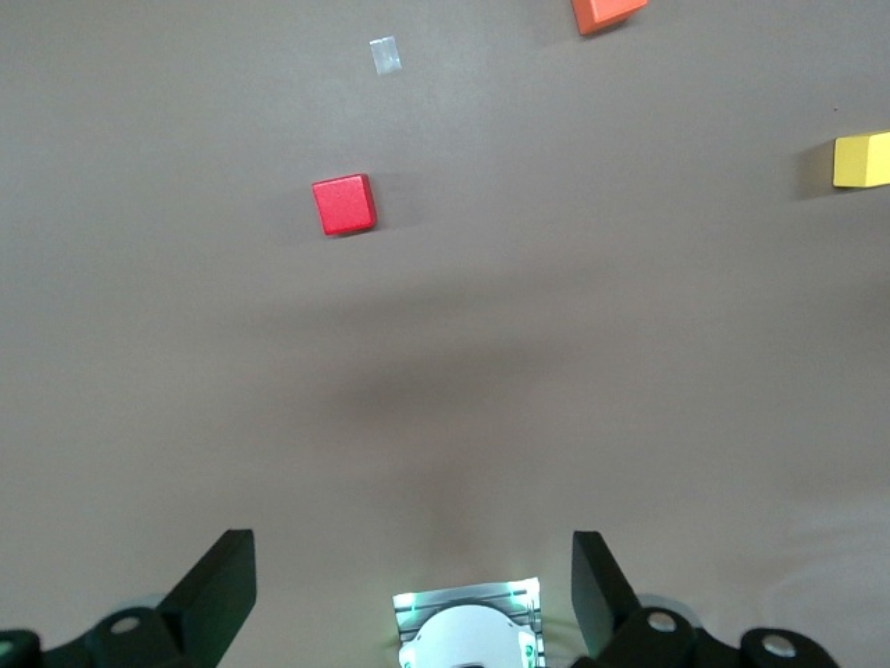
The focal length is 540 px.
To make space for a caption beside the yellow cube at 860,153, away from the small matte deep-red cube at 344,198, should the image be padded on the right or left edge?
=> Right
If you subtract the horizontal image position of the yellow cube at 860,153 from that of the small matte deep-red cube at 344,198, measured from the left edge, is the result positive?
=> No
